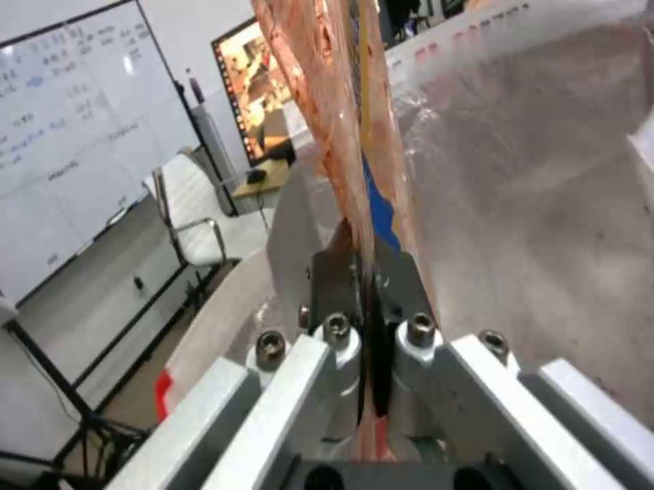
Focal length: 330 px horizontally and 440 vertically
What's the z-distance of the spot at pixel [111, 99] from the camera?
2.43 metres

Which is more close to camera, the spot at pixel [323, 270] or the spot at pixel [61, 437]?
The spot at pixel [323, 270]

Depth reading at the spot at pixel [117, 34]?
2.49 metres

The spot at pixel [81, 467] — depth?
2.07 metres

Determine whether the spot at pixel [88, 279] is positioned farther from the camera than the spot at pixel [169, 28].
No

